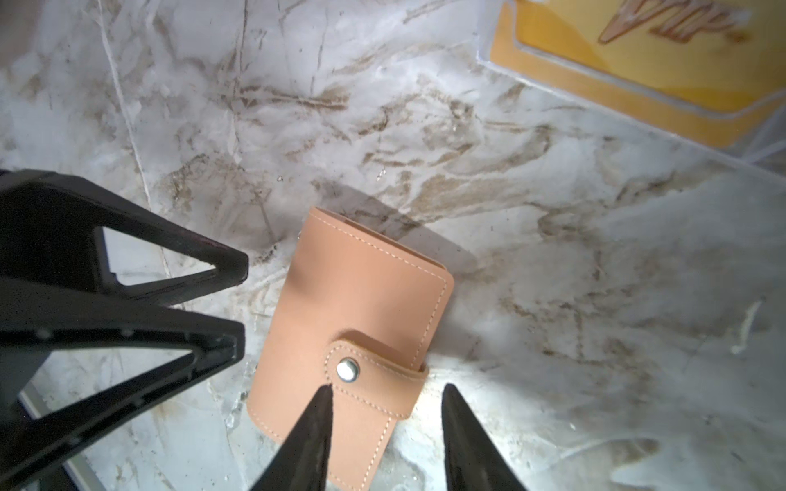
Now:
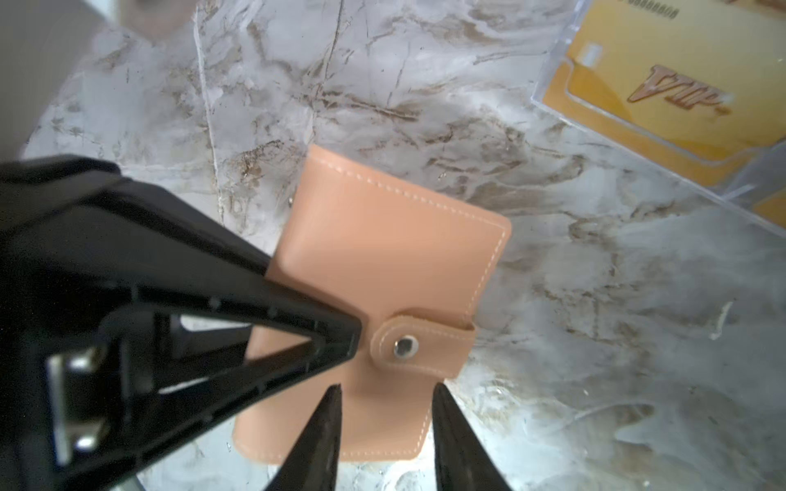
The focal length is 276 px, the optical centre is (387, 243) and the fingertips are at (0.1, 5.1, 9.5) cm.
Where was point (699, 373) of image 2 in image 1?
[716, 398]
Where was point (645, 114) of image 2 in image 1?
[625, 58]
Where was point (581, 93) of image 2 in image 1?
[536, 41]
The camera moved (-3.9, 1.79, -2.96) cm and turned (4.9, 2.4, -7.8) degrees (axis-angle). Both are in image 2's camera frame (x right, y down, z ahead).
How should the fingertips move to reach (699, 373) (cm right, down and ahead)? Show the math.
Match in image 1: (716, 398)
Lens distortion: small
Without the rotation = (716, 398) rotated by (-4.9, -2.4, 7.8) degrees = (682, 466)
Disparity in y = 466 − 373 = 93 px
Pixels from centre = 466 − 243 = 223 px
Depth = (focal length × move down − pixels from centre × move ahead) / disparity = (276 × 1.79 − 223 × (-2.96)) / 93 = (494.04 − (-660.08)) / 93 = 1154.12 / 93 = 12.4 cm
Right of the camera ≈ 14.1 cm
Down from the camera ≈ 5.5 cm
From the fingertips = (right, down, depth) − fingertips = (14.1, 5.5, 12.4) − (0.1, 5.1, 9.5) = (14.0, 0.4, 2.9) cm
Between the fingers? no
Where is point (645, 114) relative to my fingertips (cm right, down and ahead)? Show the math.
Match in image 1: (625, 58)
Lens distortion: small
Without the rotation = (625, 58) rotated by (-4.9, -2.4, 7.8) degrees = (615, 126)
Disparity in x = 615 − 645 = -30 px
Pixels from centre = 615 − 387 = 228 px
Depth = (focal length × move right − pixels from centre × move ahead) / disparity = (276 × (-3.9) − 228 × (-2.96)) / (-30) = (-1076.4 − (-674.88)) / (-30) = -401.52 / (-30) = 13.4 cm
Right of the camera ≈ 12.6 cm
Down from the camera ≈ -5.9 cm
From the fingertips = (right, down, depth) − fingertips = (12.6, -5.9, 13.4) − (0.1, 5.1, 9.5) = (12.5, -11.0, 3.9) cm
Between the fingers? no
